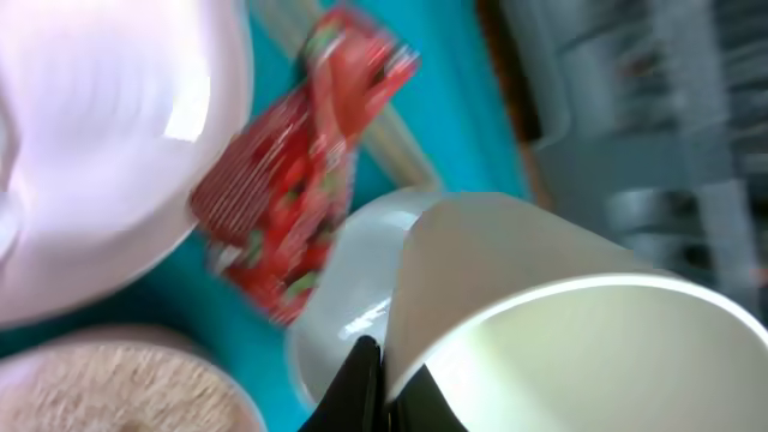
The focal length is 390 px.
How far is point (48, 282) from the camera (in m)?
0.147
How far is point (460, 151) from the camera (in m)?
0.233
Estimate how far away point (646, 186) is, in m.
0.205
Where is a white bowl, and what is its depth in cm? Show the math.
Position in the image: (345, 313)
Endpoints: (304, 395), (412, 190)
Apparent size = √((412 − 304)² + (395 − 190)²) = 232 px
Actual size ≈ 11.6 cm
Distance from the camera = focal length × actual size / apparent size = 390 × 11.6 / 232 = 19.5 cm
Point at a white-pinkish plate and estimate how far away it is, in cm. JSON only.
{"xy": [126, 71], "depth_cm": 15.5}
